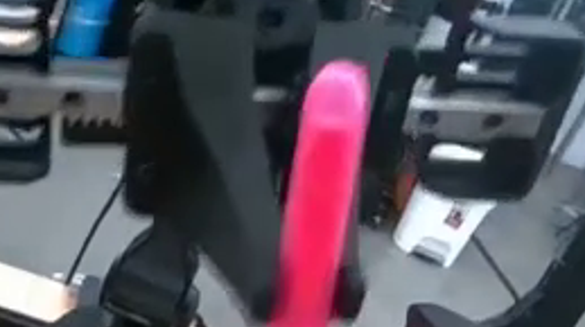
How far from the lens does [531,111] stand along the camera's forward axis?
0.224 metres

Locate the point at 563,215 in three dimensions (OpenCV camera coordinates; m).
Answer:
(1.940, 0.390, 5.579)

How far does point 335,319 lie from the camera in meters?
0.142

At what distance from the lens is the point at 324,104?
0.127 m

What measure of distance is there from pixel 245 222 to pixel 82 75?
0.074m

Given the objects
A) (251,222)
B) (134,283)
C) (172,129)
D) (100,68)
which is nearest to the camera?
(251,222)

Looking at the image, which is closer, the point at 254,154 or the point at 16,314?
the point at 254,154

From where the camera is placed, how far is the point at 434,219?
3989 millimetres

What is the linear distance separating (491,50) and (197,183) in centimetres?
9.7

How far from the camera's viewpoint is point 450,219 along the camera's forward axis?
3.992 m

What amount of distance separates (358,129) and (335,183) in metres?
0.010

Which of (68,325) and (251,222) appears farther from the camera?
(251,222)

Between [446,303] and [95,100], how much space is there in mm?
3532

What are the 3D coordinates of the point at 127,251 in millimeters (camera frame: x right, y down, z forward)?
(-157, 84, 677)

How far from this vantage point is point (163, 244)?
0.665 metres

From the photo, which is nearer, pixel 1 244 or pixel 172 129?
pixel 172 129

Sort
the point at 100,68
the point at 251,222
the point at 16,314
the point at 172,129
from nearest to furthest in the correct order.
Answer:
the point at 251,222
the point at 172,129
the point at 100,68
the point at 16,314

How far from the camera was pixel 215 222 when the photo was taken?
0.523 feet

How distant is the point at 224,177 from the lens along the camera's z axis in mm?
157

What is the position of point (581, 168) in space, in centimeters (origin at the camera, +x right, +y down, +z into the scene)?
(209.5, 4.7, 569.1)

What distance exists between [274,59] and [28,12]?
0.216 ft

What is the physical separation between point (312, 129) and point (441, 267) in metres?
4.007

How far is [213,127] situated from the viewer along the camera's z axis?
0.165 meters
